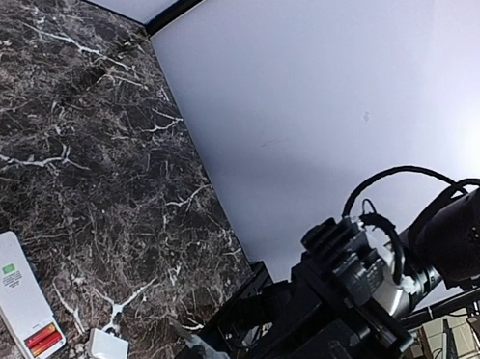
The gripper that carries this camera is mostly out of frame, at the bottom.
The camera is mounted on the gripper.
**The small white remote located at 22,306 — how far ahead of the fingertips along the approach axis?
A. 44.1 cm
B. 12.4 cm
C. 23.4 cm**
B. 12.4 cm

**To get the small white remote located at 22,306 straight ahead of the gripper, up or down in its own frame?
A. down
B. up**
A. down

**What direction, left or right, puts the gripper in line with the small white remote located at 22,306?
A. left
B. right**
A. left

